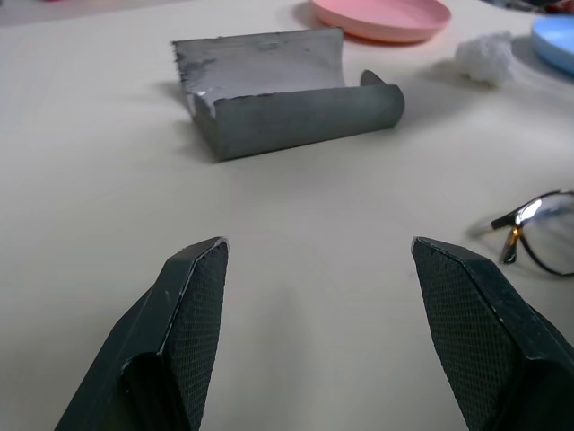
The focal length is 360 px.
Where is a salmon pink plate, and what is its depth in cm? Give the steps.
Position in the image: (429, 13)
Edges: (324, 21), (448, 21)
Span in pixels = 448 - 324 = 124 px
Physical span ~ 16.0 cm
Depth = focal length * physical span / span in pixels = 360 * 16.0 / 124 = 46.5 cm
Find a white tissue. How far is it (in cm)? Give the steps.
Position in the image: (482, 58)
Edges: (482, 36), (486, 83)
Span in pixels = sqrt((486 - 482)**2 + (83 - 36)**2) = 47 px
Physical span ~ 4.7 cm
Depth = focal length * physical span / span in pixels = 360 * 4.7 / 47 = 36.0 cm
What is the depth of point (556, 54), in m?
0.404
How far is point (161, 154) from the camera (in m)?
0.243
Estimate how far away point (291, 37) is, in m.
0.309
